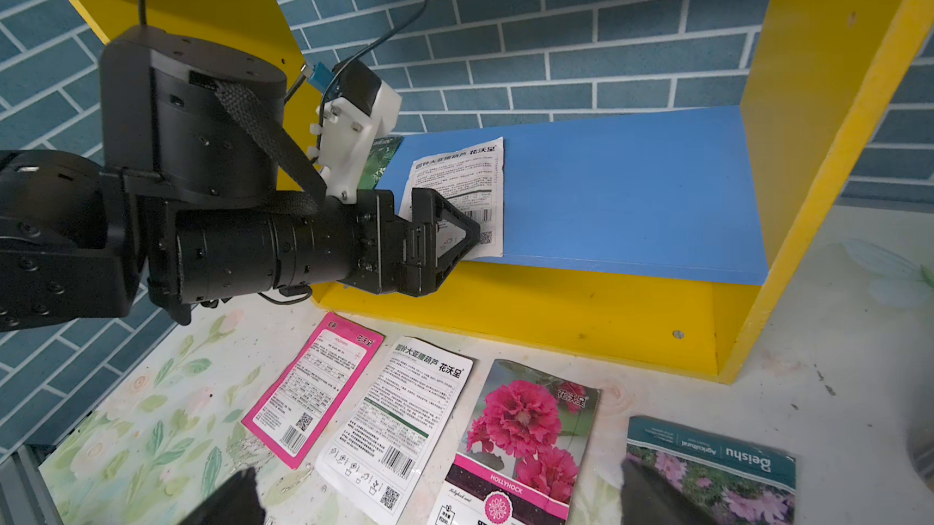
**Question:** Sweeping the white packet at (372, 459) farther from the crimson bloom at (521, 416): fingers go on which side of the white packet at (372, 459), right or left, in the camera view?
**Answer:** right

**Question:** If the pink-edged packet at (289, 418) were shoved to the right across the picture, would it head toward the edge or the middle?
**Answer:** the middle

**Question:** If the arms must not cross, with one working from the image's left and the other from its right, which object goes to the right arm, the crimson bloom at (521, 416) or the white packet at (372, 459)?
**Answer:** the crimson bloom

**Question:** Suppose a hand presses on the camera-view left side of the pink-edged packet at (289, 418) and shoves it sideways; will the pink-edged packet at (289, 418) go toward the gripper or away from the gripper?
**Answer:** toward the gripper

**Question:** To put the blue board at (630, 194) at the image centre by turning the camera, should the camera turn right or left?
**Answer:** right

